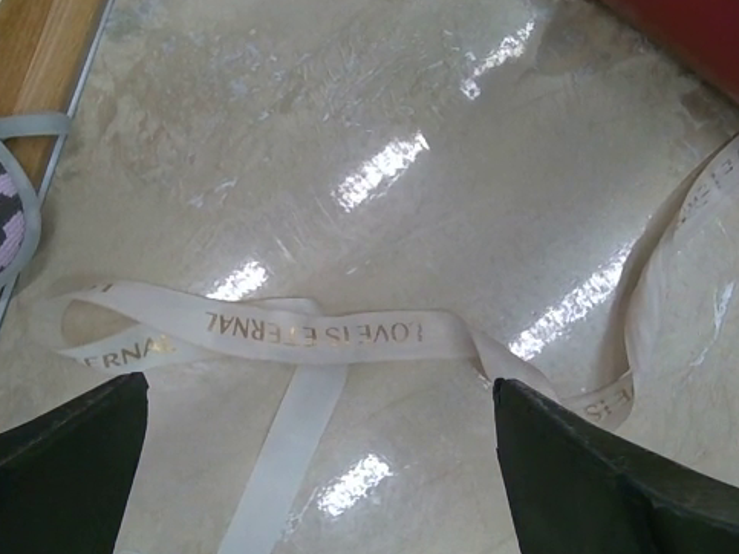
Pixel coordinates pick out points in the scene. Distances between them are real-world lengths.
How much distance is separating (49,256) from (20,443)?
22.6 cm

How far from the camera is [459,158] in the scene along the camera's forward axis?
0.295m

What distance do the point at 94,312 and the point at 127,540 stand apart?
0.118 metres

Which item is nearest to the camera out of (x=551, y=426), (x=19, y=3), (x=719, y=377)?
(x=551, y=426)

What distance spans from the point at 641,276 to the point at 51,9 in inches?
12.27

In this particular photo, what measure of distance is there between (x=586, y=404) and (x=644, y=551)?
0.779 feet

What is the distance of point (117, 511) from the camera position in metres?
0.126

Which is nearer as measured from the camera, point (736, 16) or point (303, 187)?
point (736, 16)

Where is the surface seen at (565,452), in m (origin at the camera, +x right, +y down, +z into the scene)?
(0.033, 0.030, 0.101)

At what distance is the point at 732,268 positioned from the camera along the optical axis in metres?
0.299

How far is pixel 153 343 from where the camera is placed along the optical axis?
293mm

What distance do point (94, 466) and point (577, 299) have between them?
0.798ft

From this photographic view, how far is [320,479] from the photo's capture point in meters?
0.297

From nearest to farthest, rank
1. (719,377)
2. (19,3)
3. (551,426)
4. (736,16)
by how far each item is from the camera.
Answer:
(551,426) < (736,16) < (19,3) < (719,377)

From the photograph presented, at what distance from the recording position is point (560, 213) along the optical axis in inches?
11.68

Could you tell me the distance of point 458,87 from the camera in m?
0.295

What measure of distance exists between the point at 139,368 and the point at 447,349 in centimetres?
15.4

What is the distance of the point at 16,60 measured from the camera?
0.277 metres

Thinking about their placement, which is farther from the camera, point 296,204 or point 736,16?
point 296,204

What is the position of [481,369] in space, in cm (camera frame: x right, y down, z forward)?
(5.5, 4.6, 29.7)

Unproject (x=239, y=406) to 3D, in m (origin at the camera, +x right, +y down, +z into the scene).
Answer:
(-0.065, 0.065, 0.295)

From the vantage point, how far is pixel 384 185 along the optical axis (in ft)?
0.968

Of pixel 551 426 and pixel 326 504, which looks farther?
pixel 326 504
